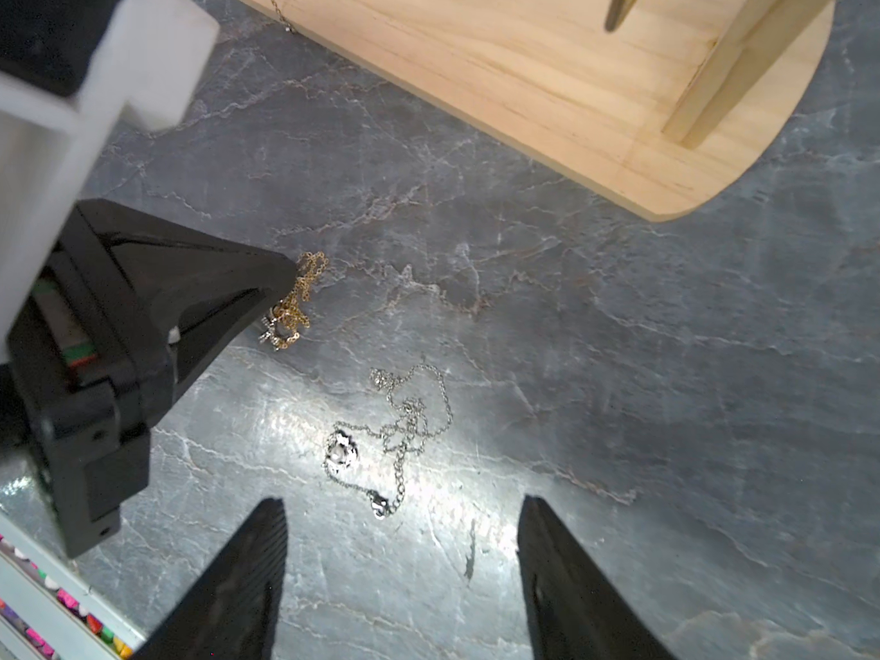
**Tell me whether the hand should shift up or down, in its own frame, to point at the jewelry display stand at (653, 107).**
You'd move up.

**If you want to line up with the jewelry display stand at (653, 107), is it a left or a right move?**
Right, judging by the image.

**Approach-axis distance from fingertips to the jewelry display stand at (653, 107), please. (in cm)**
Around 10 cm to go.

